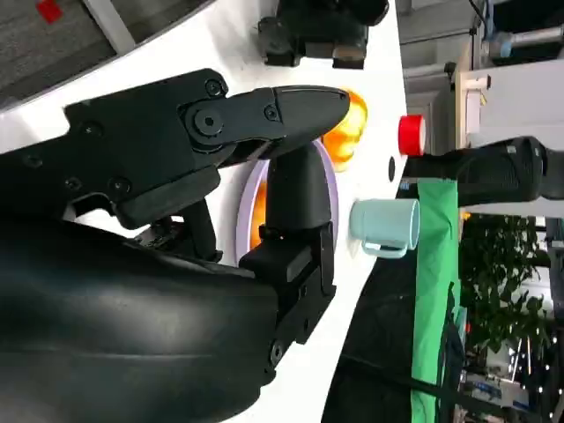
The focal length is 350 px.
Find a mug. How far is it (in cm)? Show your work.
Location: (386, 224)
Edges: (349, 228), (419, 228)
Span in the image = 419 - 349 = 70 px
Physical span ≈ 11.5 cm
Depth = focal length × physical span / span in the image = 350 × 11.5 / 70 = 57.5 cm
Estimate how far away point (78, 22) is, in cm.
90.1
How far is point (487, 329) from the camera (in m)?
3.41
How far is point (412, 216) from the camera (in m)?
0.54
